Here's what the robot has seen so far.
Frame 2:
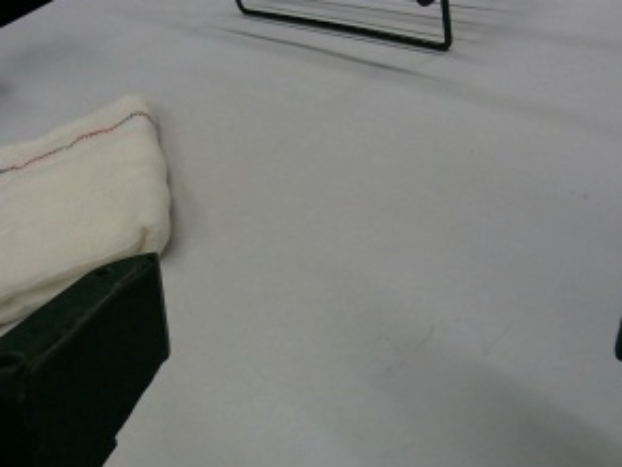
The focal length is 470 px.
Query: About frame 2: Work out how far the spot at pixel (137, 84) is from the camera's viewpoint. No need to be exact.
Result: 35 centimeters
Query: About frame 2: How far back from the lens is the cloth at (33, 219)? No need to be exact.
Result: 24 centimeters
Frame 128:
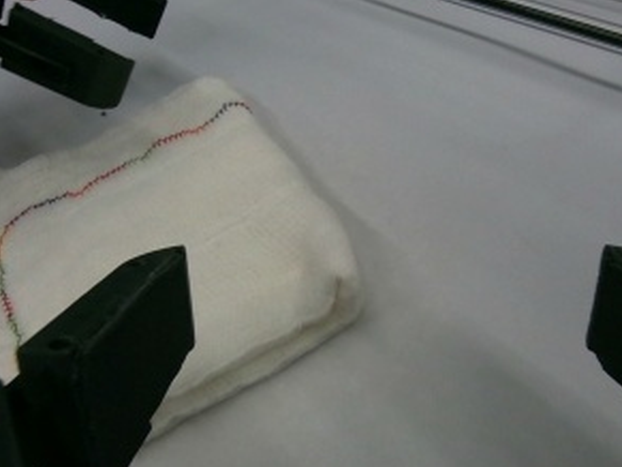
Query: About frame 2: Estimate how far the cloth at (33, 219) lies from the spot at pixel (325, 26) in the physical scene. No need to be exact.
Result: 22 centimeters
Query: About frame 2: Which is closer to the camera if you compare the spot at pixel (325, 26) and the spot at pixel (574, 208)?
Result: The spot at pixel (574, 208)
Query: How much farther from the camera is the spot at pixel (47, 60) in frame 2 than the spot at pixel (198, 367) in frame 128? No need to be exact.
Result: 30 centimeters
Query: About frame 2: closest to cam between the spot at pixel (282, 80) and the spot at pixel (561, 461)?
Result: The spot at pixel (561, 461)
